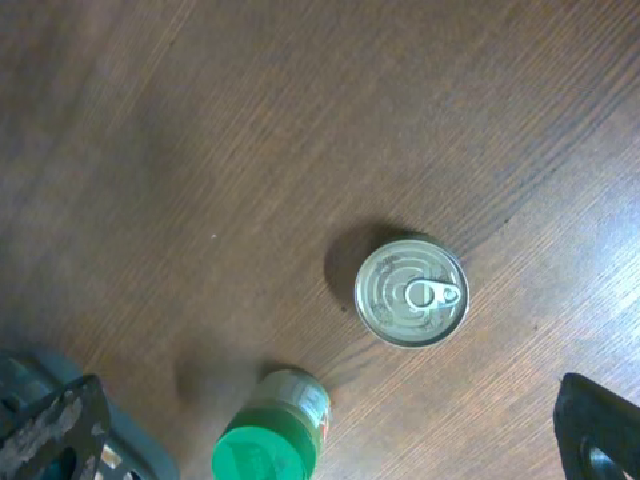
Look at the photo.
<question>How far does the arm still need to advance before the fingertips are even with the green-lidded jar seen at 268,446 (mm)? Roughly is fine. Say it as you would aloud.</question>
<answer>one hundred twenty-two millimetres</answer>
<question>Along the gripper's forward direction, how far do the fingertips have left to the tin can seen at 411,288 (mm)? Roughly is fine. Say it as you would aloud.</question>
<answer>one hundred eighty millimetres</answer>
<question>Estimate the left/right move needed to align the gripper with the green-lidded jar seen at 268,446. In mm, please. Roughly is fine. Say it as you would aloud.</question>
<answer>left by forty-three millimetres</answer>
